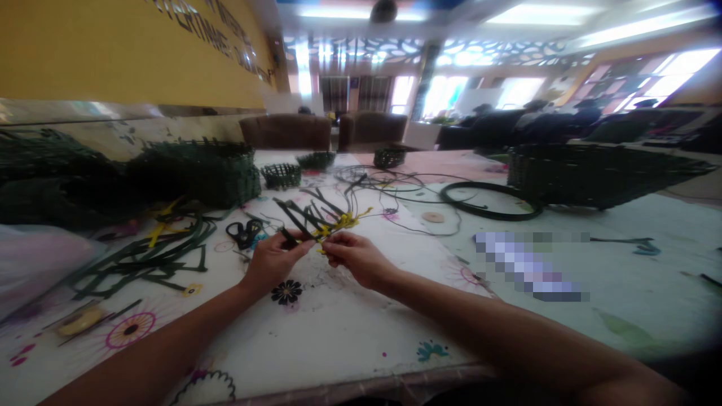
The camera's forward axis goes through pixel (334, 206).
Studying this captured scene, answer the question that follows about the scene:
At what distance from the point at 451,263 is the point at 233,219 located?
0.536m

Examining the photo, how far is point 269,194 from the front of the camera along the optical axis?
64.6 centimetres

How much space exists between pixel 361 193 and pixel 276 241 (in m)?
0.420

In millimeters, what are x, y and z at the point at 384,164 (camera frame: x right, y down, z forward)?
(254, -280, 887)

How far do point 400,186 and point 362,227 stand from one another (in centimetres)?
34.5

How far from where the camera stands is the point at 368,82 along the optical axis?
4410 millimetres

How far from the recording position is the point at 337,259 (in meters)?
0.282

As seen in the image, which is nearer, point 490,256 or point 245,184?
point 490,256

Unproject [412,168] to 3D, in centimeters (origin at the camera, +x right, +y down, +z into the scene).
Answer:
(39.7, -25.7, 88.9)

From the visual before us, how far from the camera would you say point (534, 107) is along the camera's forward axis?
2796mm

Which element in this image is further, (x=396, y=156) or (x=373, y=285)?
(x=396, y=156)

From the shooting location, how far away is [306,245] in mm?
275

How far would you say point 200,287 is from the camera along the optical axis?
0.306m

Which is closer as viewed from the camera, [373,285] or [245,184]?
[373,285]

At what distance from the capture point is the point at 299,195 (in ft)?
2.052

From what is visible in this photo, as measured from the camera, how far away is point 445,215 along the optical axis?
49.6cm

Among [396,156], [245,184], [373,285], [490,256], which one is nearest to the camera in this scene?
[373,285]

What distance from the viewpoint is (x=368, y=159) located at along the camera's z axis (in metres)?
1.018

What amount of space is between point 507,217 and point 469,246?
8.70 inches

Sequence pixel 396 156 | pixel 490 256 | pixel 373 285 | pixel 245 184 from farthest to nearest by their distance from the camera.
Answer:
pixel 396 156 > pixel 245 184 > pixel 490 256 > pixel 373 285

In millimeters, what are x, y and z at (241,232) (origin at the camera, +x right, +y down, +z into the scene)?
(-225, 84, 430)

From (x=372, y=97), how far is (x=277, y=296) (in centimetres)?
639.4

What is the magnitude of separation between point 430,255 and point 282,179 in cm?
59.8
